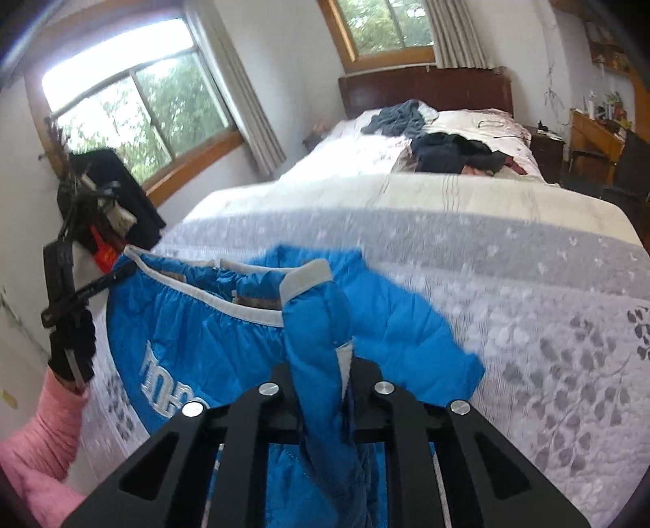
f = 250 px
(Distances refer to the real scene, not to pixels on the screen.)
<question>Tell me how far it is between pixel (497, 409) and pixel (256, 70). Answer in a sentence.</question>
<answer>Pixel (497, 409) and pixel (256, 70) are 106.6 inches apart.</answer>
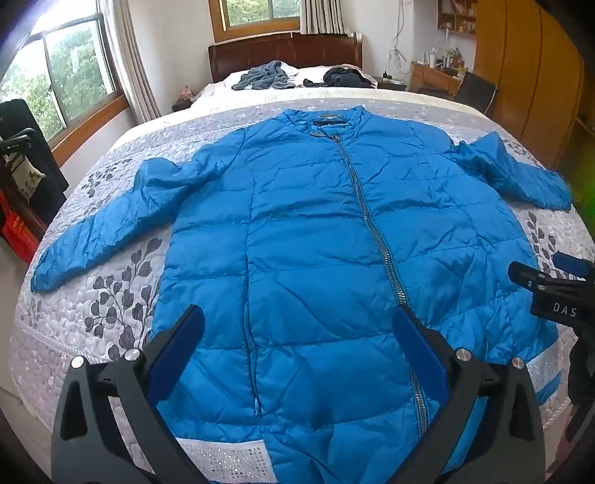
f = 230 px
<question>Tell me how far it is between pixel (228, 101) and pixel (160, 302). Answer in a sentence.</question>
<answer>Pixel (228, 101) and pixel (160, 302) are 26.7 inches apart.</answer>
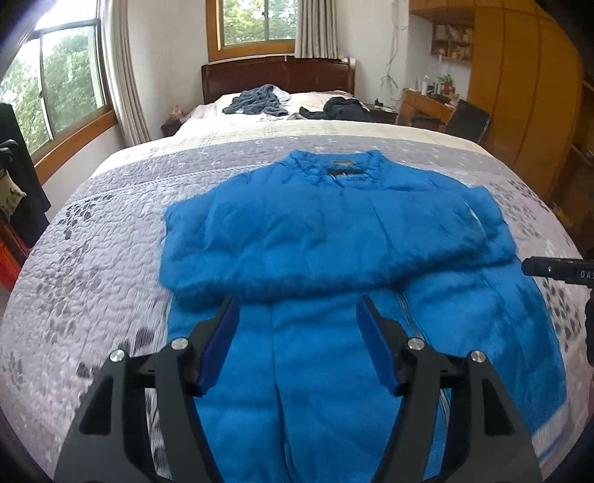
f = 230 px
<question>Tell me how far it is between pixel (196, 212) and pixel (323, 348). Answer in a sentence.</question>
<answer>Pixel (196, 212) and pixel (323, 348) are 7.7 inches apart.</answer>
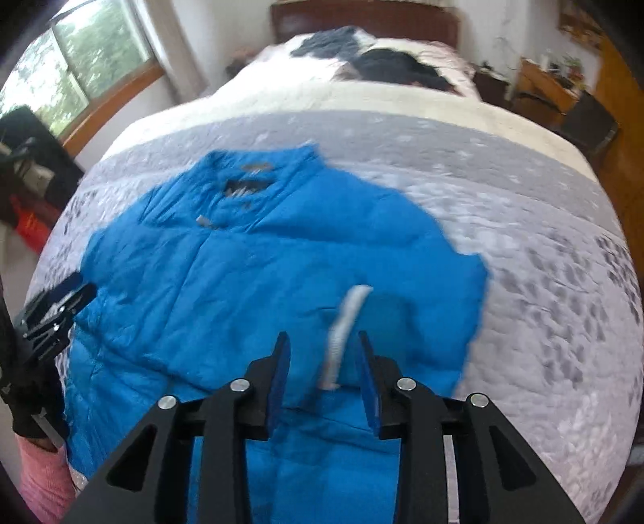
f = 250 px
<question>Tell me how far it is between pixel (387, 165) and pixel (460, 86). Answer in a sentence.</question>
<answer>Pixel (387, 165) and pixel (460, 86) are 56.2 inches apart.</answer>
